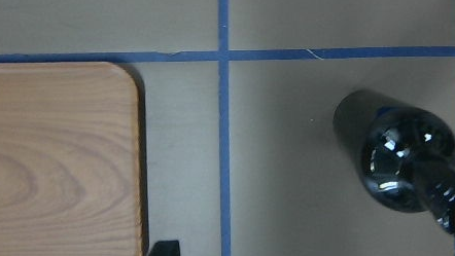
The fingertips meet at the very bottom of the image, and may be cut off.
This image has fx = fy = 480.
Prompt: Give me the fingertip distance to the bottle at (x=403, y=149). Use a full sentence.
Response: The separation between the fingertips and the bottle at (x=403, y=149) measures 17.2 centimetres.

